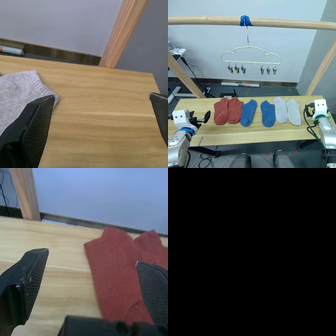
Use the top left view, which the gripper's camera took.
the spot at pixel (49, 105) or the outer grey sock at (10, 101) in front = spot at pixel (49, 105)
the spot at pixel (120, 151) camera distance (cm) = 17
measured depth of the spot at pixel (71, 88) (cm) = 22
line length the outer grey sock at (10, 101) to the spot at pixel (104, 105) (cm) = 13
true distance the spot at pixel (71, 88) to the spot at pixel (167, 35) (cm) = 46
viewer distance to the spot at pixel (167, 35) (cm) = 48
